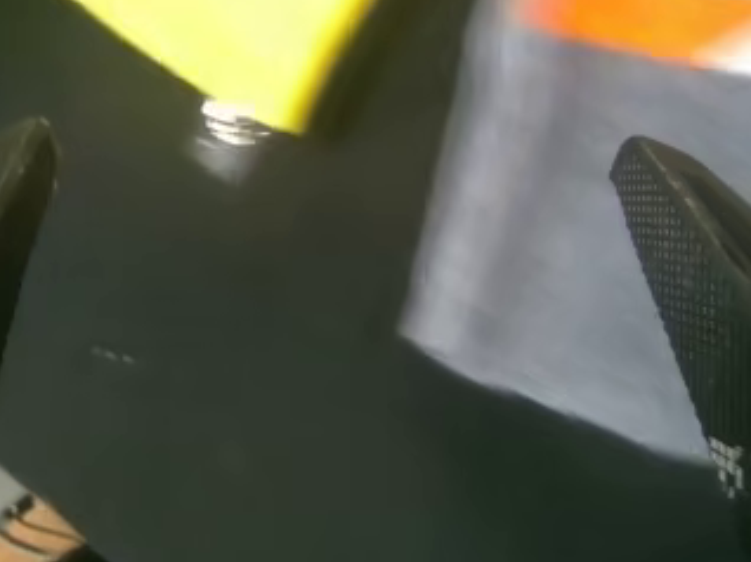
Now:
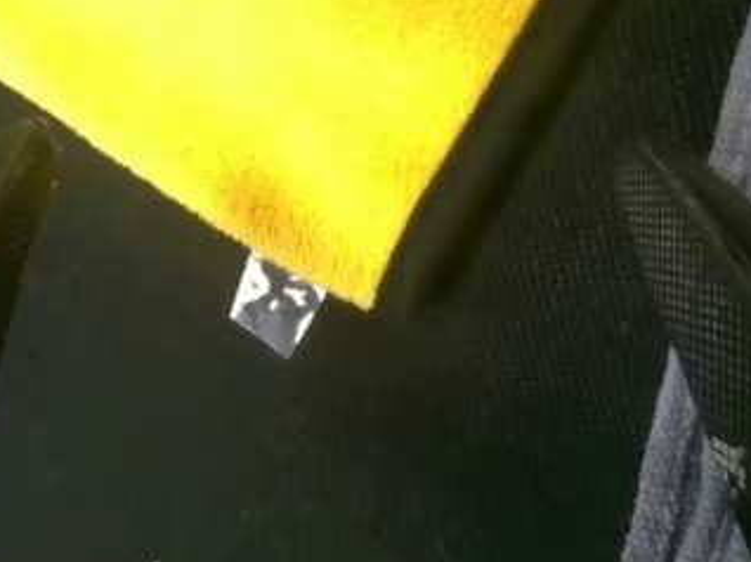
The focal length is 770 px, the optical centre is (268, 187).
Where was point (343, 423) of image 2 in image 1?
[277, 228]
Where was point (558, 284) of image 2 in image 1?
[425, 119]
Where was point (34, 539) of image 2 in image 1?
[29, 344]
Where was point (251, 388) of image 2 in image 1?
[213, 205]
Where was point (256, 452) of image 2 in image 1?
[212, 255]
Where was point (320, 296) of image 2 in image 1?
[268, 133]
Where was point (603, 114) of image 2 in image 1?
[457, 4]
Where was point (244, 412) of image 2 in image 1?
[206, 224]
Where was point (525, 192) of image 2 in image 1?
[407, 56]
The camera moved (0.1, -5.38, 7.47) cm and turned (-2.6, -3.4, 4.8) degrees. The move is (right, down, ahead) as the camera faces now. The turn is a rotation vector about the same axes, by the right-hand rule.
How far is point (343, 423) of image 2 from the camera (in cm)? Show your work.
Same point in image 1: (277, 228)
Lens distortion: small
Corrected for the turn = (277, 228) rotated by (2.6, 3.4, -4.8) degrees = (325, 190)
Disparity in y = 190 - 423 = -233 px
Pixels from centre = 190 - 187 = 3 px
Depth = (focal length × move down - pixels from centre × move ahead) / disparity = (770 × (-5.38) - 3 × 7.47) / (-233) = (-4142.6 - 22.41) / (-233) = -4165.01 / (-233) = 17.9 cm
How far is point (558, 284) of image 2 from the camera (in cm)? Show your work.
Same point in image 1: (425, 119)
Lens distortion: small
Corrected for the turn = (425, 119) rotated by (2.6, 3.4, -4.8) degrees = (466, 67)
Disparity in y = 67 - 284 = -217 px
Pixels from centre = 67 - 187 = -120 px
Depth = (focal length × move down - pixels from centre × move ahead) / disparity = (770 × (-5.38) - (-120) × 7.47) / (-217) = (-4142.6 - (-896.4)) / (-217) = -3246.2 / (-217) = 15.0 cm
